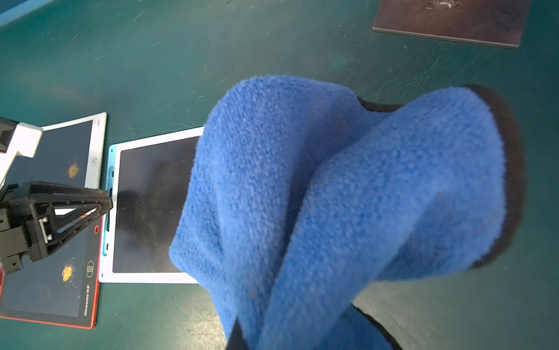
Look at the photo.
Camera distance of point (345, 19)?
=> I'd say 29.5 cm.
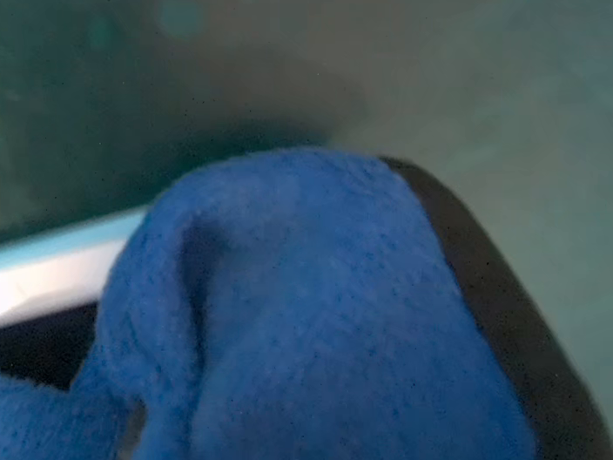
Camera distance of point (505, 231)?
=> I'd say 13.9 cm.
